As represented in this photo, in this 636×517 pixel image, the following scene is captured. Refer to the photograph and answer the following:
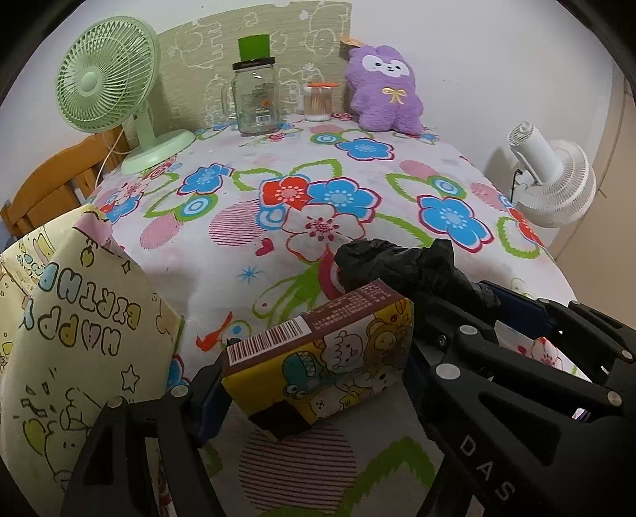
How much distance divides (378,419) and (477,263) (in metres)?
0.143

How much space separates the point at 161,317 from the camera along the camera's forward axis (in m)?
0.115

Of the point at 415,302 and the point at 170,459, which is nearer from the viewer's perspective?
the point at 170,459

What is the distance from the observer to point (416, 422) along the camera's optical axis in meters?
0.102

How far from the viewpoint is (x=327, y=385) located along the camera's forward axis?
85 mm

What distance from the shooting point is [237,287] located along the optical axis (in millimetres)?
158

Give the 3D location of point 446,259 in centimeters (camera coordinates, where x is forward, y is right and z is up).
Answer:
(10.9, 6.2, 0.9)

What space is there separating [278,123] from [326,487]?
0.462 m

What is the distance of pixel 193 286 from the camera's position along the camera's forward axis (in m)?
0.159

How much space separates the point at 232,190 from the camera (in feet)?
0.778

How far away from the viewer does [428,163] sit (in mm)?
281

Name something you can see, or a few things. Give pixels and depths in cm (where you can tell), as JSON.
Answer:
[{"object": "jar label", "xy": [260, 104], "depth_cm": 31.2}, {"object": "cartoon-printed box", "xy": [318, 354], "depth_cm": 7.9}, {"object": "birthday gift bag", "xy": [80, 326]}]

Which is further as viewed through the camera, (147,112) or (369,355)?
(147,112)

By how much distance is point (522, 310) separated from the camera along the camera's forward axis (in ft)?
0.309

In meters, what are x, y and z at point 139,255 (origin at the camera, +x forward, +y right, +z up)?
(0.182, -0.168, 0.021)

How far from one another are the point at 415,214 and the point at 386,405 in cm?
16.5

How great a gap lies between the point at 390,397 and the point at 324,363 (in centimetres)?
5.7

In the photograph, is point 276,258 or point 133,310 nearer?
point 133,310
